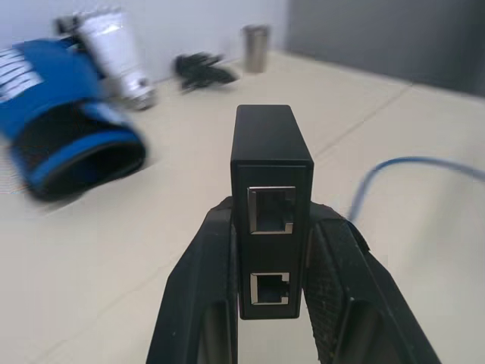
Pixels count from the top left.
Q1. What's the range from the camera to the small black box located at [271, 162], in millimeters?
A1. 71

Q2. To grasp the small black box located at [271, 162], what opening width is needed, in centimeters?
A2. 2

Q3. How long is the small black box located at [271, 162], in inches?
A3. 3

